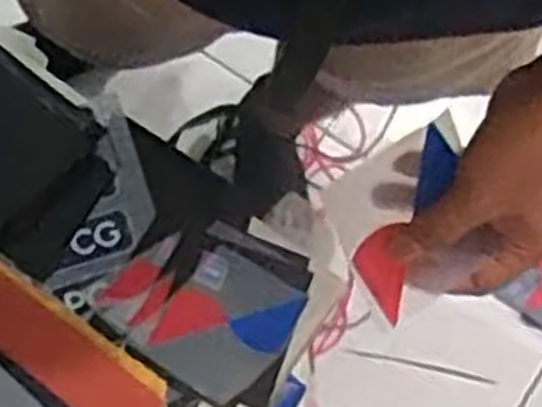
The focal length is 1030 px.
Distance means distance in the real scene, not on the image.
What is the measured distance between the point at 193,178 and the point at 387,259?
2.147 feet

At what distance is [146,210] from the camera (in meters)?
0.710

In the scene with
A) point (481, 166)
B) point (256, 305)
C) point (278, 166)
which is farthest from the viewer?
point (278, 166)

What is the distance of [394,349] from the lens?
51.62 inches

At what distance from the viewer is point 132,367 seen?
558 millimetres

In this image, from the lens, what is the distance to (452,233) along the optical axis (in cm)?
54.2

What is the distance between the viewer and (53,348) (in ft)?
1.790

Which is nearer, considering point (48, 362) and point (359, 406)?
point (48, 362)

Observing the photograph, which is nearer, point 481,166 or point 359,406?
point 481,166

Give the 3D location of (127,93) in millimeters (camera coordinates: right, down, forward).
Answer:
(-181, -138, 1283)

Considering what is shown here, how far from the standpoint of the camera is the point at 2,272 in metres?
0.557

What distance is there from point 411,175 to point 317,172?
0.774 m

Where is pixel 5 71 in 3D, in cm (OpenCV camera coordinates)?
(-18.7, -9.3, 71.3)

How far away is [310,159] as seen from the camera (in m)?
1.339

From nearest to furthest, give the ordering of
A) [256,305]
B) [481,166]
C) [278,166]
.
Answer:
[481,166] < [256,305] < [278,166]

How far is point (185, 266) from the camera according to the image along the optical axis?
0.703 m

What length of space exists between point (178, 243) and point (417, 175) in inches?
8.18

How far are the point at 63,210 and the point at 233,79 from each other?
25.77 inches

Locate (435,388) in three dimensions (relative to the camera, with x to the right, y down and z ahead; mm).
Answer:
(206, 233, 1314)

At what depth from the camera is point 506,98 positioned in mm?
539

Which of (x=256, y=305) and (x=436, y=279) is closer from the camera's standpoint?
(x=436, y=279)

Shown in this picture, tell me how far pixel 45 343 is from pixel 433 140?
0.237 metres

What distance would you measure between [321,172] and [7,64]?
67.6 cm
